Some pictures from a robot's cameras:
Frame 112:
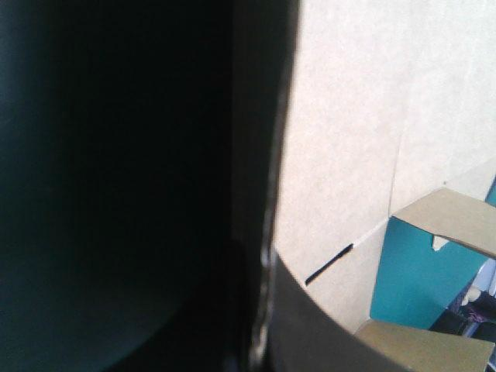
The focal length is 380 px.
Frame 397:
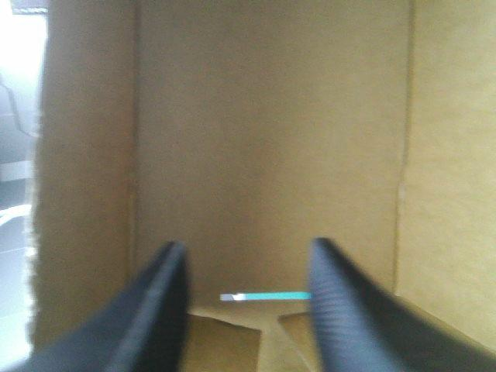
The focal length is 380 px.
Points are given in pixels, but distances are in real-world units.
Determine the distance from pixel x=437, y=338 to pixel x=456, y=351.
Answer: 5 mm
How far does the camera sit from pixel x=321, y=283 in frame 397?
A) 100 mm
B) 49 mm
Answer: A) 100 mm
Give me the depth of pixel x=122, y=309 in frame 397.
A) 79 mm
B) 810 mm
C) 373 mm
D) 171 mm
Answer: A) 79 mm
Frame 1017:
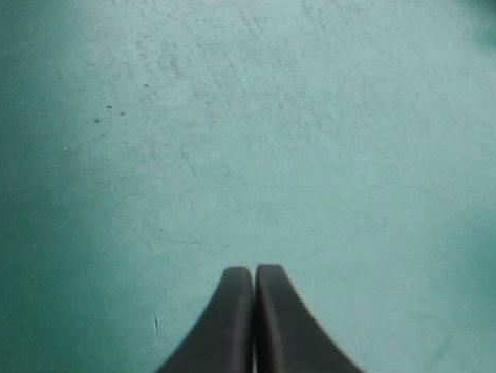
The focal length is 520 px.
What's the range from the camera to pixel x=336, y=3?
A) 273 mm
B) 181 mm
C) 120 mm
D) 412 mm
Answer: D) 412 mm
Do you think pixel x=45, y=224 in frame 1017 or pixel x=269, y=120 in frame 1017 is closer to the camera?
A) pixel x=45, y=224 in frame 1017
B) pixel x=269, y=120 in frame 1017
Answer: A) pixel x=45, y=224 in frame 1017
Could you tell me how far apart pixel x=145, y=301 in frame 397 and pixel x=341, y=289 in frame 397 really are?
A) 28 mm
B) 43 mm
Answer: B) 43 mm
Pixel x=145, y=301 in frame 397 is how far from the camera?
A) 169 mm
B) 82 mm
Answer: B) 82 mm
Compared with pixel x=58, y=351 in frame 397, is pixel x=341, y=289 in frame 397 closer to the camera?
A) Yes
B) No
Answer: B) No
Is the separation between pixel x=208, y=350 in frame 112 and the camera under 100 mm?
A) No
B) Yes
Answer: B) Yes
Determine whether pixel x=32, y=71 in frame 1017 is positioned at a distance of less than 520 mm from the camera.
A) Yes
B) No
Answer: A) Yes
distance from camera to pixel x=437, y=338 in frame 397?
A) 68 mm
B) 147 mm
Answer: A) 68 mm
